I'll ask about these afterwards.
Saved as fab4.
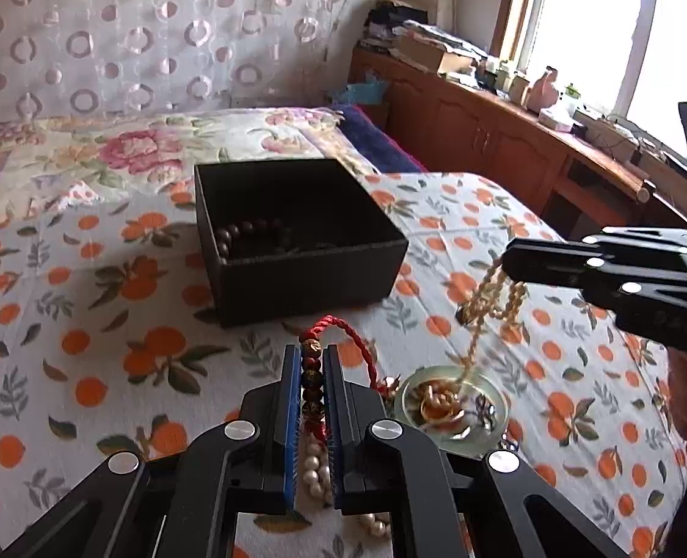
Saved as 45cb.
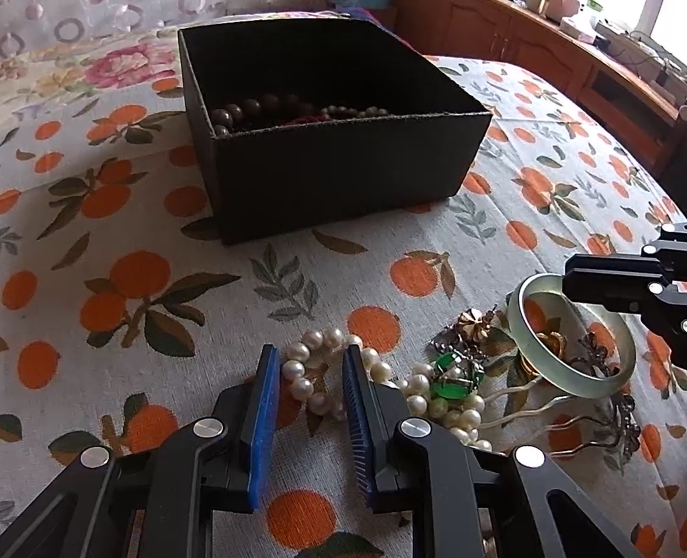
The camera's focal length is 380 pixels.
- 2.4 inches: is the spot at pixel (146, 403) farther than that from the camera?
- Yes
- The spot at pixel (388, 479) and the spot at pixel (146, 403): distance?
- Approximately 3 inches
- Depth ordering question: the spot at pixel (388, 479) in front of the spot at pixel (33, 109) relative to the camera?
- Yes
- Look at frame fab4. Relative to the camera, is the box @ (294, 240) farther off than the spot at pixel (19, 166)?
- No
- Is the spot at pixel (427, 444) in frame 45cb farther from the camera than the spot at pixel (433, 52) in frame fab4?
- No
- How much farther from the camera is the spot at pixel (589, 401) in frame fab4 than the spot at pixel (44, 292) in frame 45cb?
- 5 inches
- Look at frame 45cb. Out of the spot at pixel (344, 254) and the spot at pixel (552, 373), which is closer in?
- The spot at pixel (552, 373)
